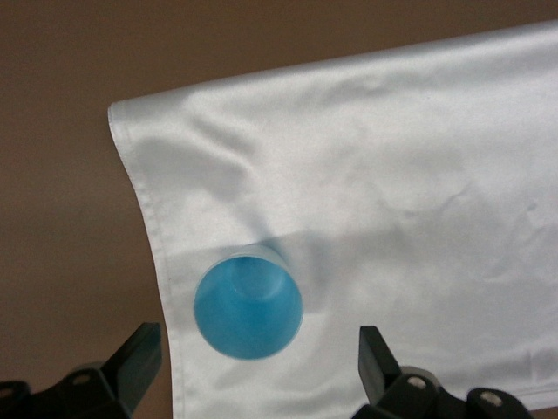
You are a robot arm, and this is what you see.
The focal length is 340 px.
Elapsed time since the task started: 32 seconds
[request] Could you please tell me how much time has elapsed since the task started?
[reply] 32 seconds have elapsed since the task started.
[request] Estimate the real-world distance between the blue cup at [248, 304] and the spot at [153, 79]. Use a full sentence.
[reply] The vector from the blue cup at [248, 304] to the spot at [153, 79] has a length of 21.6 centimeters.
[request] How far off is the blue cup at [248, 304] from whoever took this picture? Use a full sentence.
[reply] From where the picture was taken, the blue cup at [248, 304] is about 31.0 centimeters away.
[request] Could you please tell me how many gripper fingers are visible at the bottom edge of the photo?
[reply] Two
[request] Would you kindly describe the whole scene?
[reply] A round blue object that looks like a cup rests on a shiny white cloth, which is spread over a plain brown surface. Two black gripper fingers reach in from the bottom of the view.
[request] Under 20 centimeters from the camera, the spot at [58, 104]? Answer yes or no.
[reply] No
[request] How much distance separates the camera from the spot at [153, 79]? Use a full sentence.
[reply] The distance between the lens and the spot at [153, 79] is 29.2 centimeters.
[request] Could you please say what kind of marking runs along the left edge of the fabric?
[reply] A stitched hem line
